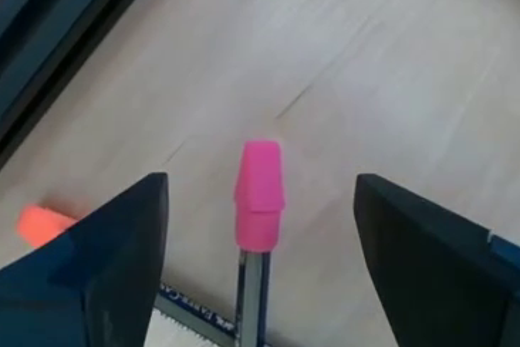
Prompt: Dragging the mouse pointer from the orange eraser at column 43, row 223 to the pink eraser at column 257, row 195 in this image, which way would it move, left or right?
Response: right

Prompt: Switching this landscape shot to portrait by rotating it 90 degrees to the right, is the orange eraser at column 43, row 223 below or above the pink eraser at column 257, row 195?
Response: above

